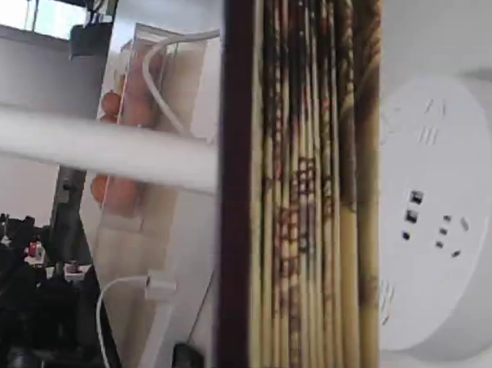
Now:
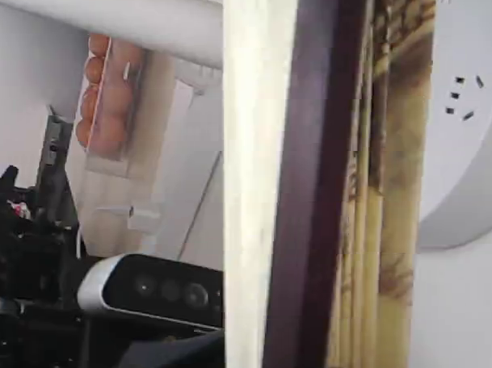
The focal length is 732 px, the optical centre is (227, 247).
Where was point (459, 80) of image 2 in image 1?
[446, 218]
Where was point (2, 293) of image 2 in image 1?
[22, 345]
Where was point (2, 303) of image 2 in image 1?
[23, 358]
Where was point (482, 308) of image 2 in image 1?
out of view
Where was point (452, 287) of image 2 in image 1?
out of view
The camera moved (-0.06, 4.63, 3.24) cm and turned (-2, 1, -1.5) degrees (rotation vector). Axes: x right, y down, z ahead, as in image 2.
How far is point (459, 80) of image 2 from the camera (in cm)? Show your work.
Same point in image 1: (446, 218)
Lens distortion: small
Corrected for the turn = (446, 218) rotated by (2, -1, 1.5) degrees = (434, 198)
Shift in y = 198 − 80 = 118 px
Pixels from centre = 198 − 247 = -49 px
Depth = (focal length × move down − pixels from centre × move ahead) / shift = (732 × 4.63 − (-49) × 3.24) / 118 = (3389.16 − (-158.76)) / 118 = 3547.92 / 118 = 30.1 cm
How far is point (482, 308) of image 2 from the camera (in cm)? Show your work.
Same point in image 1: out of view, so can't triangulate
Estimated depth ≈ 31.1 cm
